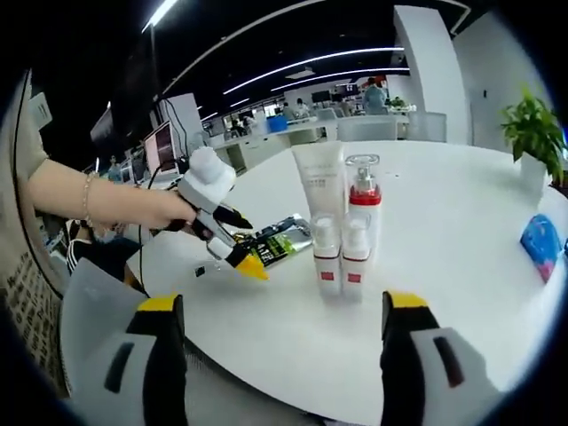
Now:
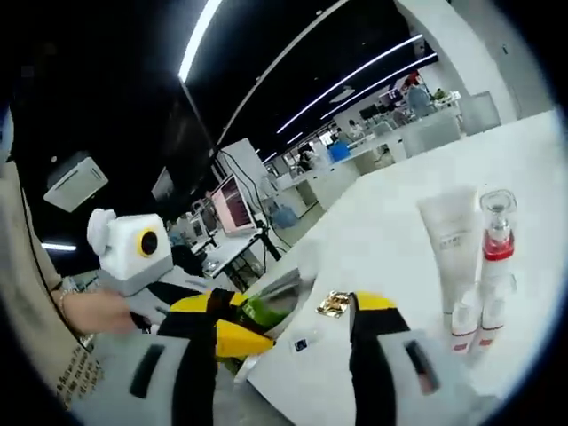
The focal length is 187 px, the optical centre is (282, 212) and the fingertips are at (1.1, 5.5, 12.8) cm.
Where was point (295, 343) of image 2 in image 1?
[195, 269]
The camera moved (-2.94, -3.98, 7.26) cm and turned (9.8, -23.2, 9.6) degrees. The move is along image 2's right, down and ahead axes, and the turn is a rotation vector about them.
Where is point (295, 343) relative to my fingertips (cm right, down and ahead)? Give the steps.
In image 1: (195, 269)
Lens distortion: too large to triangulate
Depth by eye ≈ 28.5 cm
Right of the camera ≈ 2.4 cm
Down from the camera ≈ 24.3 cm
Offset = (right, down, depth) − fingertips = (2.4, 24.3, 28.5) − (1.1, 5.5, 12.8) = (1.3, 18.8, 15.7) cm
Would the fingertips close on that exact spot? no
